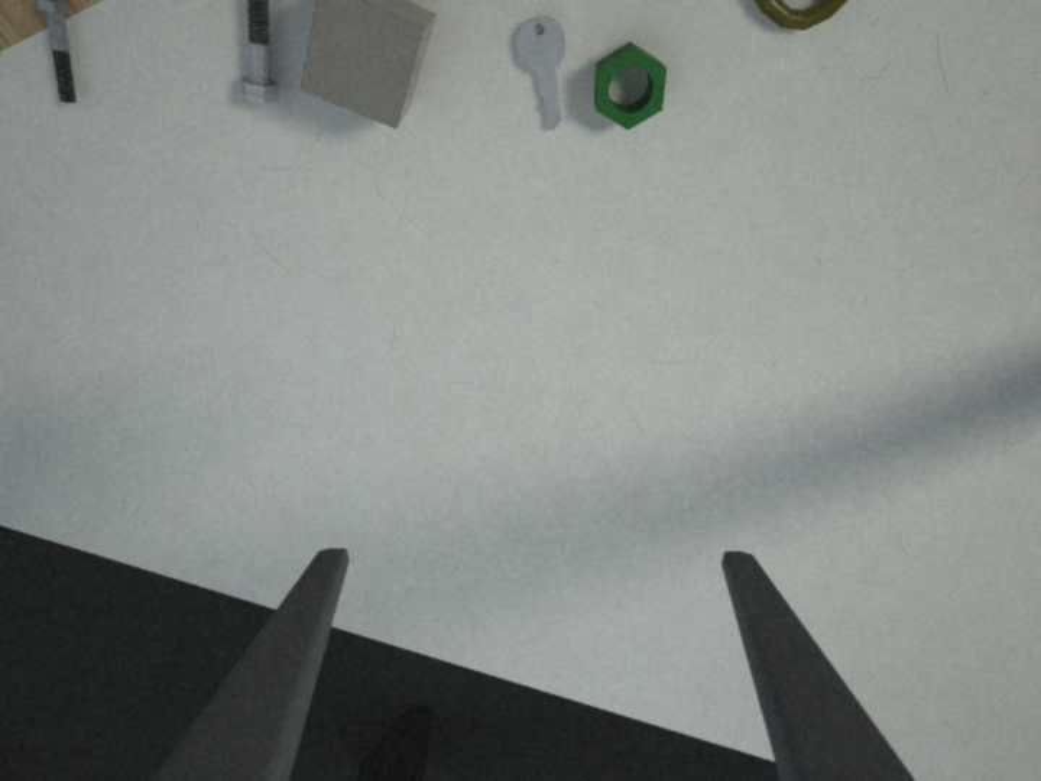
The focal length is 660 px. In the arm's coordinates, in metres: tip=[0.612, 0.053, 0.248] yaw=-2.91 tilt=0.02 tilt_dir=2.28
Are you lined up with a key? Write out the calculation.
Key: pixel (544, 61)
Where the gripper would land: (531, 200)
Gap right in the picture ~ 0.005 m
Gap up in the picture ~ 0.056 m
Picture right, in the arm's axes = (cos(yaw), sin(yaw)) = (cos(-2.91), sin(-2.91)) = (-0.973, -0.230)
Picture up, in the arm's axes = (-sin(yaw), cos(yaw)) = (0.230, -0.973)
Move = gap right * picture right + gap up * picture up = 0.005 * (-0.973, -0.230) + 0.056 * (0.230, -0.973) = (0.008, -0.056) m
New position = tip + move = (0.612, 0.053) + (0.008, -0.056) = (0.620, -0.003) m
Length of the move = sqrt(0.008**2 + (-0.056)**2) = 0.057 m
Lined up (within 0.02 m)? 0.057 >= 0.02, so no
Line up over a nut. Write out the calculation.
Nut: pixel (645, 101)
Where the gripper would land: (531, 200)
Gap right in the picture ~ 0.045 m
Gap up in the picture ~ 0.044 m
Picture right, in the arm's axes = (cos(yaw), sin(yaw)) = (cos(-2.91), sin(-2.91)) = (-0.973, -0.230)
Picture up, in the arm's axes = (-sin(yaw), cos(yaw)) = (0.230, -0.973)
Move = gap right * picture right + gap up * picture up = 0.045 * (-0.973, -0.230) + 0.044 * (0.230, -0.973) = (-0.034, -0.053) m
New position = tip + move = (0.612, 0.053) + (-0.034, -0.053) = (0.578, 0.000) m
Length of the move = sqrt((-0.034)**2 + (-0.053)**2) = 0.063 m
Lined up already (within 0.02 m)? 0.063 >= 0.02, so no
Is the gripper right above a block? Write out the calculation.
Block: pixel (367, 55)
Where the gripper would land: (531, 200)
Gap right in the picture ~ -0.056 m
Gap up in the picture ~ 0.065 m
Picture right, in the arm's axes = (cos(yaw), sin(yaw)) = (cos(-2.91), sin(-2.91)) = (-0.973, -0.230)
Picture up, in the arm's axes = (-sin(yaw), cos(yaw)) = (0.230, -0.973)
Move = gap right * picture right + gap up * picture up = -0.056 * (-0.973, -0.230) + 0.065 * (0.230, -0.973) = (0.069, -0.050) m
New position = tip + move = (0.612, 0.053) + (0.069, -0.050) = (0.681, 0.003) m
Length of the move = sqrt(0.069**2 + (-0.050)**2) = 0.085 m
Lined up (within 0.02 m)? 0.085 >= 0.02, so no
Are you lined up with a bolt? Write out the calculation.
Bolt: pixel (259, 57)
Where the gripper would land: (531, 200)
Gap right in the picture ~ -0.103 m
Gap up in the picture ~ 0.060 m
Picture right, in the arm's axes = (cos(yaw), sin(yaw)) = (cos(-2.91), sin(-2.91)) = (-0.973, -0.230)
Picture up, in the arm's axes = (-sin(yaw), cos(yaw)) = (0.230, -0.973)
Move = gap right * picture right + gap up * picture up = -0.103 * (-0.973, -0.230) + 0.060 * (0.230, -0.973) = (0.114, -0.035) m
New position = tip + move = (0.612, 0.053) + (0.114, -0.035) = (0.726, 0.018) m
Length of the move = sqrt(0.114**2 + (-0.035)**2) = 0.119 m
Lined up (within 0.02 m)? 0.119 >= 0.02, so no
